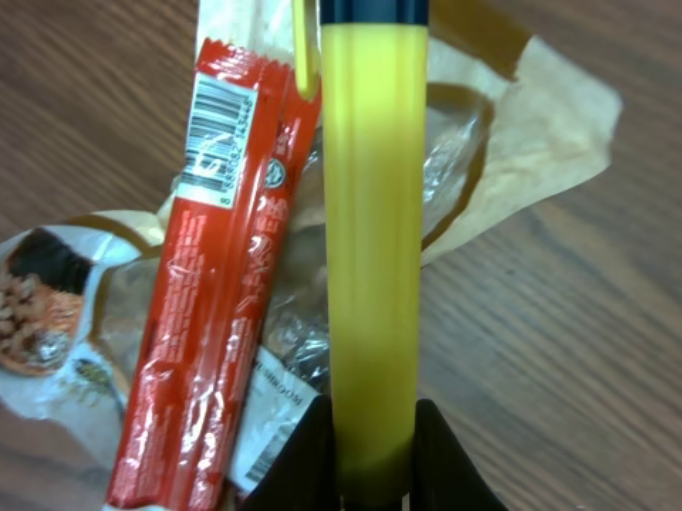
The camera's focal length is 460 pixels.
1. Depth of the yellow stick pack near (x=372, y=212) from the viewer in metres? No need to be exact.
0.06
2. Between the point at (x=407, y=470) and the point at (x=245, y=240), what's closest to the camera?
point at (x=407, y=470)
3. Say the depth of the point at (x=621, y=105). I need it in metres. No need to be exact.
0.17
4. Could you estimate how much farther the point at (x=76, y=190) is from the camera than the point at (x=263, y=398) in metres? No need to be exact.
0.05
